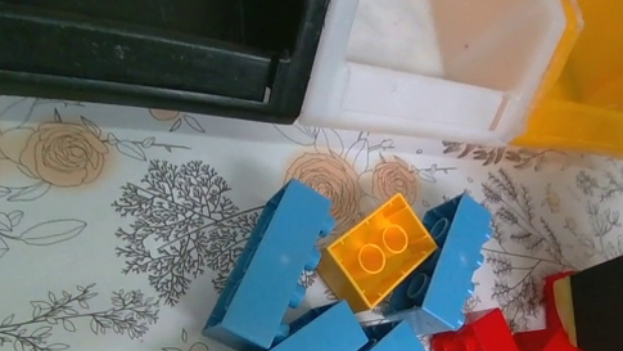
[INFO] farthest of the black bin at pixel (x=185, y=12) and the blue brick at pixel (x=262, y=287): the black bin
